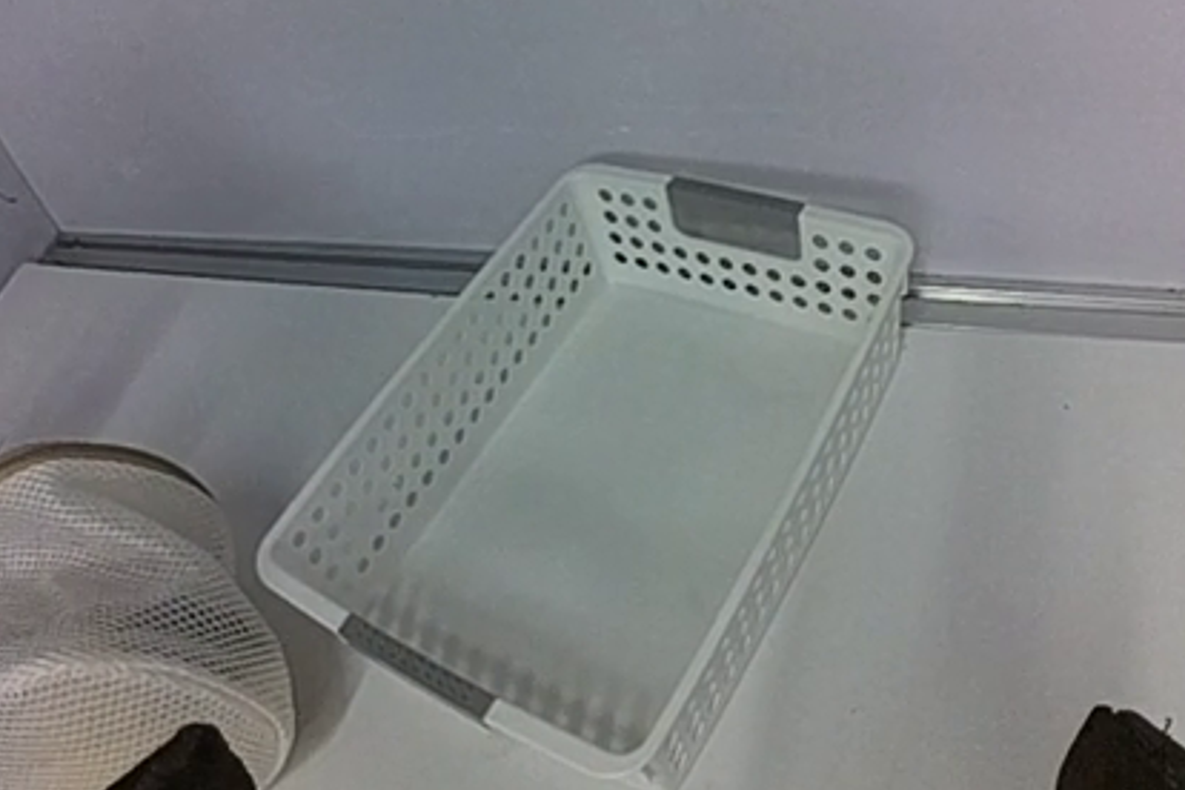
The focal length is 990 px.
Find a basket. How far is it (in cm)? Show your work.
Location: (559, 528)
Opposite edges: (434, 334), (808, 540)
Apparent size = √((808 − 434)² + (540 − 334)²) = 427 px
True size ≈ 21.2 cm
Depth = focal length × true size / apparent size = 990 × 21.2 / 427 = 49.2 cm
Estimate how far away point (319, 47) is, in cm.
58.8
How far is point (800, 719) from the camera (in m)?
0.397
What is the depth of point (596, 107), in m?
0.566
